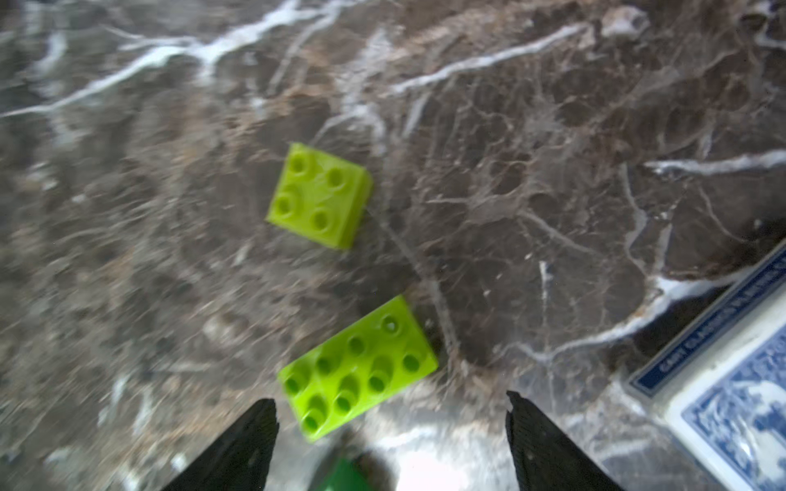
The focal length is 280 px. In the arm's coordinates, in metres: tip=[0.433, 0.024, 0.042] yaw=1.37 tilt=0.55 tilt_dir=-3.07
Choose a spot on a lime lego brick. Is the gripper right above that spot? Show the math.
Lime lego brick: pixel (378, 356)
Spot straight below the gripper: (397, 390)
Offset right in the picture: about -0.008 m
Offset up in the picture: about 0.013 m
Picture right, in the arm's axes = (cos(yaw), sin(yaw)) = (cos(1.37), sin(1.37)) = (0.199, 0.980)
Picture up, in the arm's axes = (-sin(yaw), cos(yaw)) = (-0.980, 0.199)
Move = offset right * picture right + offset up * picture up = -0.008 * (0.199, 0.980) + 0.013 * (-0.980, 0.199) = (-0.014, -0.005) m
New position = tip + move = (0.433, 0.024) + (-0.014, -0.005) = (0.419, 0.019) m
Distance to move = sqrt((-0.014)^2 + (-0.005)^2) = 0.015 m
Lined up (within 0.02 m)? 0.015 < 0.02, so yes
